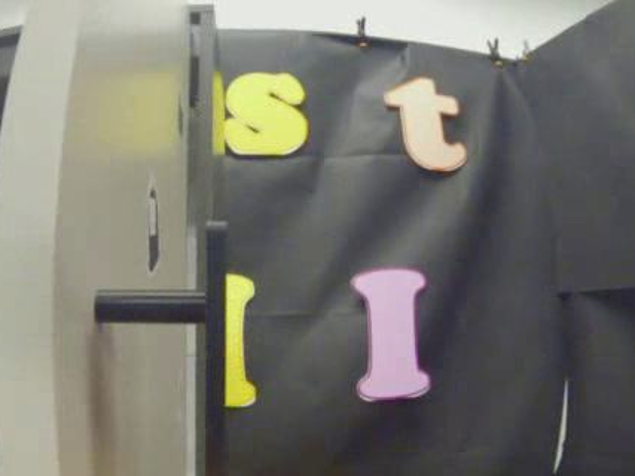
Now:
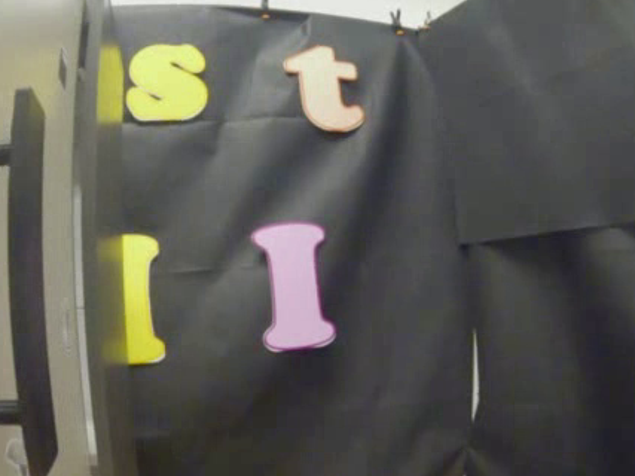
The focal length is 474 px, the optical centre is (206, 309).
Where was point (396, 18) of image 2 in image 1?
[494, 48]
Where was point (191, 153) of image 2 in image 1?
[290, 191]
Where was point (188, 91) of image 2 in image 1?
[286, 123]
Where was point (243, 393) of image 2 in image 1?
[332, 440]
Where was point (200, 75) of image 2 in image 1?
[298, 106]
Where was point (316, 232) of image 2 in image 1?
[416, 279]
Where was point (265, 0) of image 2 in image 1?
[362, 27]
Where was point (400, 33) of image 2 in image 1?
[499, 64]
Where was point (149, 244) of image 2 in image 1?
[246, 285]
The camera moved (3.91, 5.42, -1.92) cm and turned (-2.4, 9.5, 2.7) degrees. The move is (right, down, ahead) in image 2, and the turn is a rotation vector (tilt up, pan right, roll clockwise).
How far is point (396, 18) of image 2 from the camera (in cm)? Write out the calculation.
Match in image 1: (494, 48)
Lens distortion: too large to triangulate
Depth by eye ≈ 98.9 cm
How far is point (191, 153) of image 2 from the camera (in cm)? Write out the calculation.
Match in image 1: (290, 191)
Lens distortion: too large to triangulate
Depth by eye ≈ 96.1 cm
